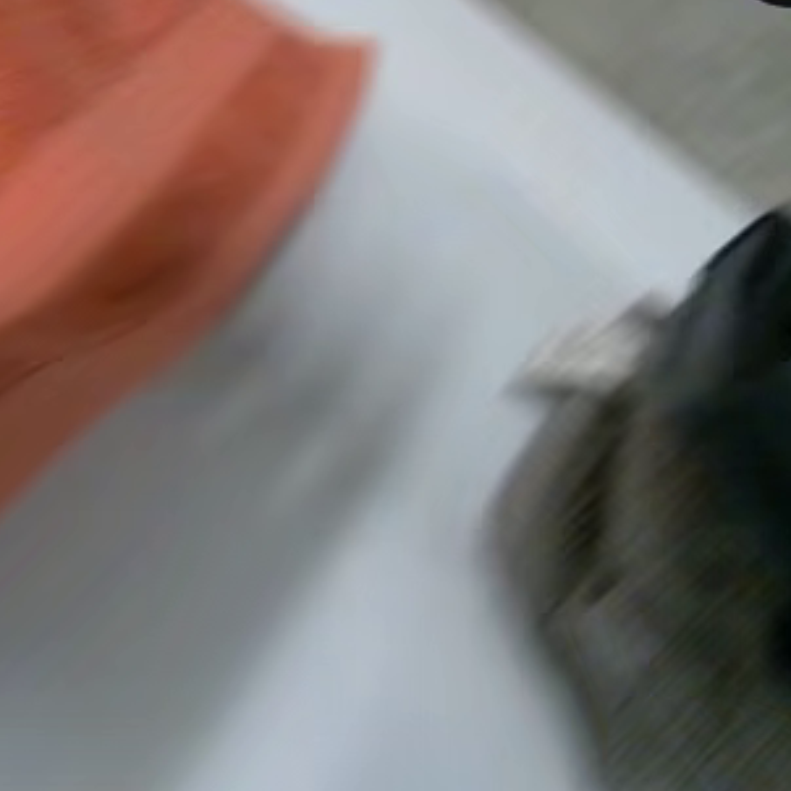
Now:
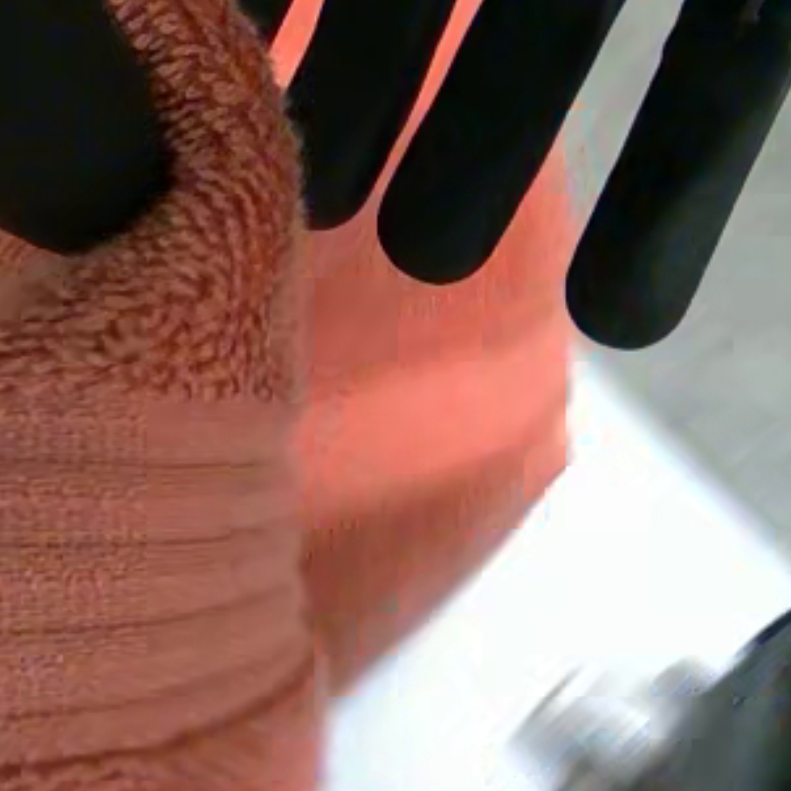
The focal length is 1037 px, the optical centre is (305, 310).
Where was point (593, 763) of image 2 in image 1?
[575, 388]
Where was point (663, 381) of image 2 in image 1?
[605, 50]
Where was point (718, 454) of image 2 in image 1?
[663, 112]
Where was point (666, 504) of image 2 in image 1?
[618, 167]
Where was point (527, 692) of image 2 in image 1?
[510, 346]
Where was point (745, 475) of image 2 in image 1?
[689, 128]
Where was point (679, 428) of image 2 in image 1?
[624, 93]
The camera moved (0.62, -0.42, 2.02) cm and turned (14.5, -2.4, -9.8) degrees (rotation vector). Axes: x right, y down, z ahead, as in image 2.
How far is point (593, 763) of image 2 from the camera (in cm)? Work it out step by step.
In image 1: (575, 388)
Lens distortion: small
Without the rotation = (575, 388) rotated by (-14.5, 2.4, 9.8) degrees = (598, 718)
Parallax in y = 718 - 763 = -45 px
Pixels from centre = 718 - 310 = 408 px
Depth = (focal length * move down - pixels from centre * move ahead) / parallax = (1037 * (-0.42) - 408 * 2.02) / (-45) = (-435.54 - 824.16) / (-45) = -1259.7 / (-45) = 28.0 cm
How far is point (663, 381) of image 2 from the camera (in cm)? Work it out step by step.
In image 1: (605, 50)
Lens distortion: small
Without the rotation = (605, 50) rotated by (-14.5, 2.4, 9.8) degrees = (662, 372)
Parallax in y = 372 - 381 = -9 px, too small to triangulate
Estimated depth: about 57.2 cm
